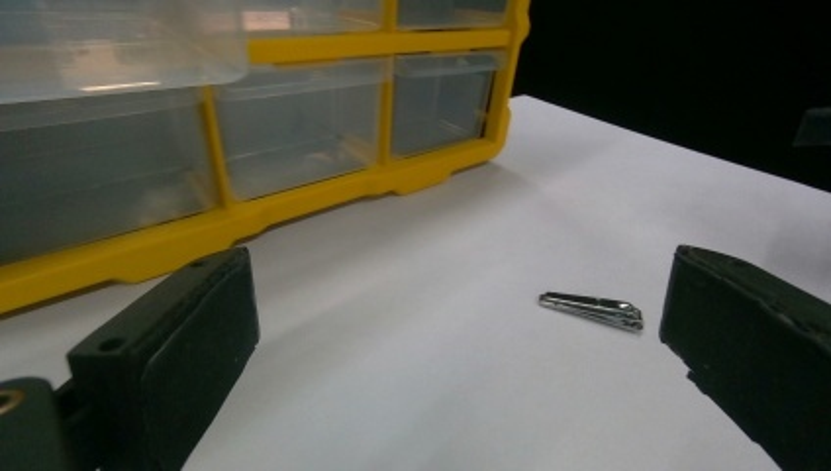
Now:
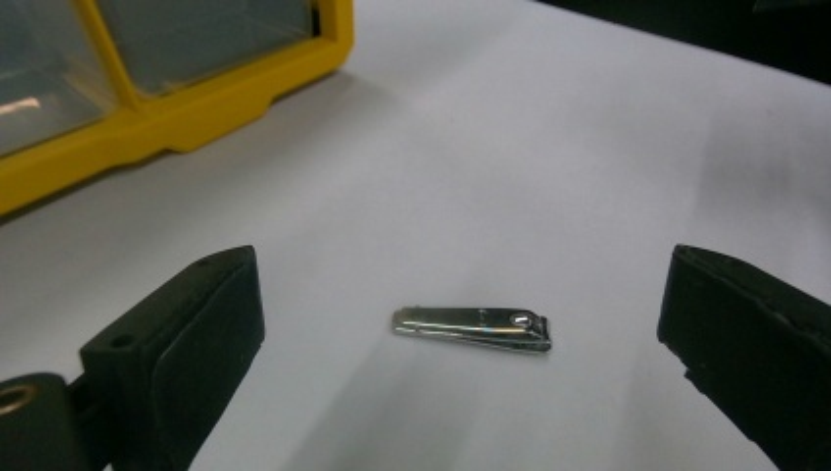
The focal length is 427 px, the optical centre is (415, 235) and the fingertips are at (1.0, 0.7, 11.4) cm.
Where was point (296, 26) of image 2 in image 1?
[470, 131]
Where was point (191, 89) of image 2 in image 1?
[411, 158]
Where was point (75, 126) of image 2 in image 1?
[348, 171]
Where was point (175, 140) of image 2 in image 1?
[398, 186]
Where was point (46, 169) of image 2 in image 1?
[332, 191]
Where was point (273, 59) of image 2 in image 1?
[455, 148]
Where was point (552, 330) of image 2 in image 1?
[644, 317]
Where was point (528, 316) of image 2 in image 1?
[628, 304]
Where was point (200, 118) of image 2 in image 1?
[414, 176]
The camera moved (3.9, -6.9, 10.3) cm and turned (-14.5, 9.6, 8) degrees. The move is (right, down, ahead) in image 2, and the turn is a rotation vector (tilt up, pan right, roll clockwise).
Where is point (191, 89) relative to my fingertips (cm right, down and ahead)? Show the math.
Same point in image 1: (411, 158)
Lens distortion: small
With the camera's turn undone = (411, 158) rotated by (14.5, -9.6, -8) degrees = (315, 43)
Shift in x = 315 - 191 = 124 px
Pixels from centre = 315 - 415 = -100 px
Depth = (focal length × move right - pixels from centre × move ahead) / shift = (427 × 3.9 - (-100) × 10.3) / 124 = (1665.3 - (-1030)) / 124 = 2695.3 / 124 = 21.7 cm
Right of the camera ≈ -11.5 cm
Down from the camera ≈ -7.6 cm
Offset = (right, down, depth) - fingertips = (-11.5, -7.6, 21.7) - (1.0, 0.7, 11.4) = (-12.5, -8.3, 10.3) cm
Would the fingertips close on that exact spot? no
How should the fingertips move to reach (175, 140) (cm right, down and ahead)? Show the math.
Same point in image 1: (398, 186)
Lens distortion: small
With the camera's turn undone = (398, 186) rotated by (14.5, -9.6, -8) degrees = (306, 77)
Shift in x = 306 - 175 = 131 px
Pixels from centre = 306 - 415 = -109 px
Depth = (focal length × move right - pixels from centre × move ahead) / shift = (427 × 3.9 - (-109) × 10.3) / 131 = (1665.3 - (-1122.7)) / 131 = 2788 / 131 = 21.3 cm
Right of the camera = (x - centre x) × depth / focal length = (175 - 415) × 21.3 / 427 = -12.0 cm
Down from the camera = (y - centre y) × depth / focal length = (140 - 235) × 21.3 / 427 = -4.7 cm
Offset = (right, down, depth) - fingertips = (-12.0, -4.7, 21.3) - (1.0, 0.7, 11.4) = (-13.0, -5.4, 9.9) cm
Would the fingertips close on that exact spot? no
